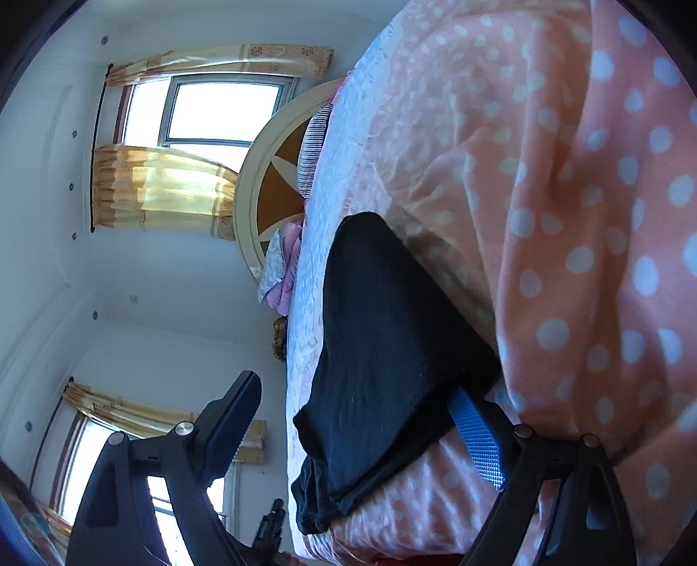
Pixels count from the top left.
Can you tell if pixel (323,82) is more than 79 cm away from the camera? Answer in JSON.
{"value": true}
